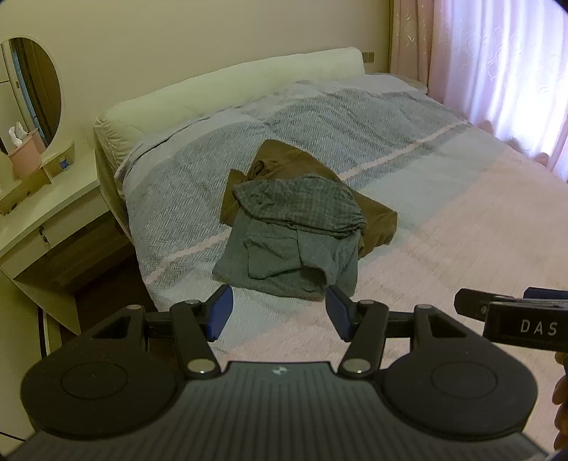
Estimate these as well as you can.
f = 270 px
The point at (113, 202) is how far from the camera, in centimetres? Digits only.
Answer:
80.3
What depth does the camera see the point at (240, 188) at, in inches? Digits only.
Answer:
24.1
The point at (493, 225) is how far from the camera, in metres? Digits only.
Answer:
0.591
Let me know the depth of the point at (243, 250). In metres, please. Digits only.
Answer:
0.559
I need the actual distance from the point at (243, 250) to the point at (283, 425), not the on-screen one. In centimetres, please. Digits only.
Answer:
52.2
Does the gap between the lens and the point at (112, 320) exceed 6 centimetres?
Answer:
Yes
